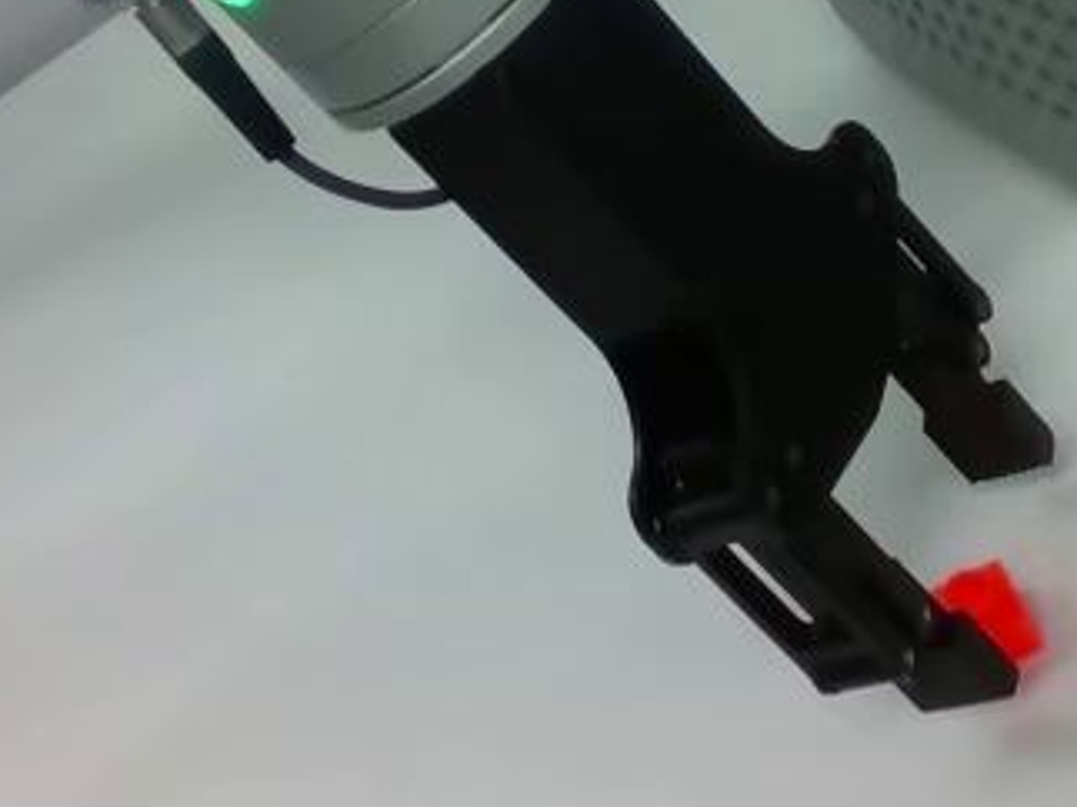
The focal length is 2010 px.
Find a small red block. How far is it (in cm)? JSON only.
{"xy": [985, 618], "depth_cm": 37.5}
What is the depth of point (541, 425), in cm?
49.6
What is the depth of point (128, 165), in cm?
71.9
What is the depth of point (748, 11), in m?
0.59
